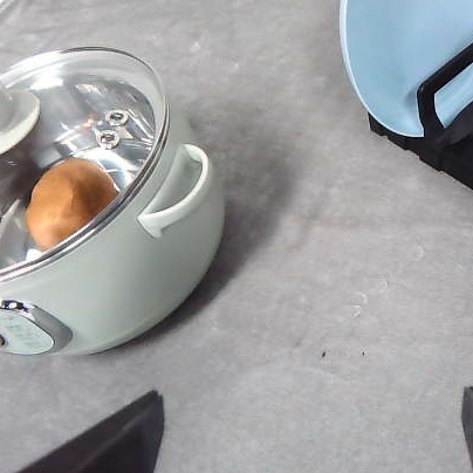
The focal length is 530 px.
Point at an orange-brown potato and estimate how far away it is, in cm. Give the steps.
Pixel: (75, 190)
Edge pixels: (27, 224), (105, 172)
Span in the image = √((105 - 27)² + (224 - 172)²) = 94 px
Physical span ≈ 7.9 cm
Distance = focal length · physical span / span in the image = 530 · 7.9 / 94 = 44.5 cm
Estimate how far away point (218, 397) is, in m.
0.417
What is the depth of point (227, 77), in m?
0.636
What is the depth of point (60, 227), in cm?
42.9
